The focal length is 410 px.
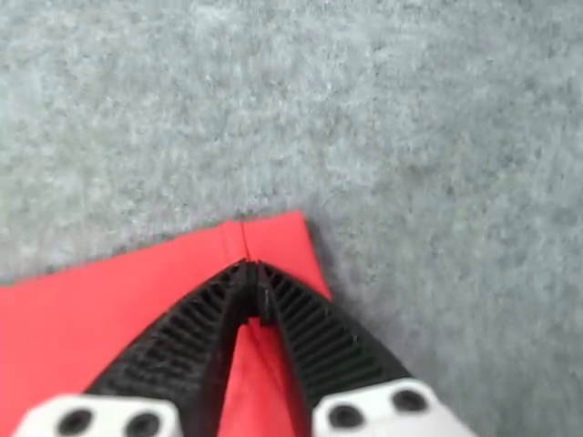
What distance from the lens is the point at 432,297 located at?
0.463ft

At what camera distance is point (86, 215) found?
0.14 metres

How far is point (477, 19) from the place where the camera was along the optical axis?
141mm

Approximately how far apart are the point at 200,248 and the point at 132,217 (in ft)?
0.09

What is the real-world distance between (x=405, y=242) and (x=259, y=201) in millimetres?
52

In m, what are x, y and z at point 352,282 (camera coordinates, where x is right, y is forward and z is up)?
(0.023, 0.142, -0.024)

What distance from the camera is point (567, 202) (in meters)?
0.14

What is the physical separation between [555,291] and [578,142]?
5.1 cm

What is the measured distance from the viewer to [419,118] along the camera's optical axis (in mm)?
141

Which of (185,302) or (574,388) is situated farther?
(574,388)

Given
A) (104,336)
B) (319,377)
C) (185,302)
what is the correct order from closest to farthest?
(319,377)
(185,302)
(104,336)

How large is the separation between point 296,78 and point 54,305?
0.11 metres

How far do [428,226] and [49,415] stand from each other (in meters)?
0.12

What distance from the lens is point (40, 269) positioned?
5.68 inches

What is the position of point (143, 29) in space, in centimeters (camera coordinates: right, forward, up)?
(-4.9, 14.3, 6.3)

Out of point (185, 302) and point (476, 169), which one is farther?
point (476, 169)

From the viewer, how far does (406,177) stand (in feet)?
0.46

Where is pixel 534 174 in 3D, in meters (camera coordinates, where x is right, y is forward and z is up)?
(0.084, 0.141, 0.013)

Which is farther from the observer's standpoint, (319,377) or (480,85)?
(480,85)

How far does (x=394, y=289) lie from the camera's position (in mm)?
142

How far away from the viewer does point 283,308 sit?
111mm

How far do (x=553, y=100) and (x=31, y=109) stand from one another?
17.9cm

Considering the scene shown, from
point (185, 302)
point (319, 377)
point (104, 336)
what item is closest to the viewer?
point (319, 377)
